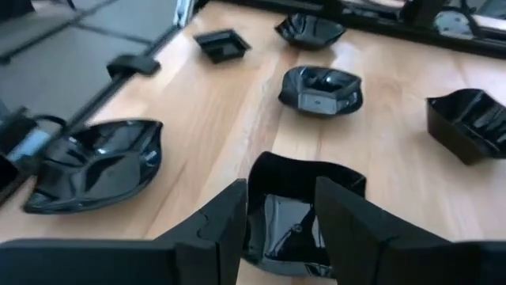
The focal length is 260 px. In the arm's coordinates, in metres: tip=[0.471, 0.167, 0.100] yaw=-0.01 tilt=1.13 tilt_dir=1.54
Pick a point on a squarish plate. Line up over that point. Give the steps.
Squarish plate: pixel (300, 201)
Spot straight below the gripper: (263, 263)
Error right in the picture: about 0.031 m
Error up in the picture: about 0.049 m
Picture right, in the arm's axes = (cos(yaw), sin(yaw)) = (cos(-0.01), sin(-0.01)) = (1.000, -0.010)
Picture up, in the arm's axes = (-sin(yaw), cos(yaw)) = (0.010, 1.000)
Move = error right * picture right + error up * picture up = 0.031 * (1.000, -0.010) + 0.049 * (0.010, 1.000) = (0.031, 0.049) m
New position = tip + move = (0.471, 0.167) + (0.031, 0.049) = (0.502, 0.216) m
Length of the move = sqrt(0.031^2 + 0.049^2) = 0.058 m
Lined up to begin with (within 0.02 m)? 0.058 >= 0.02, so no
